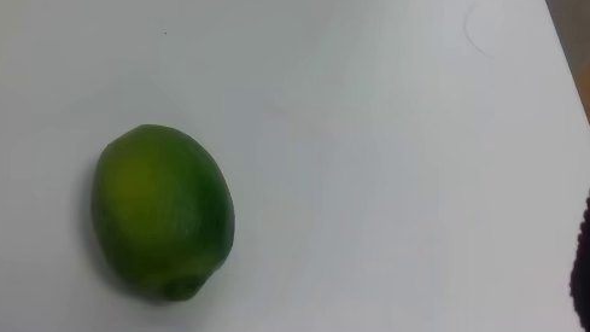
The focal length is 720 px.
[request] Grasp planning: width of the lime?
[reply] 6 centimetres
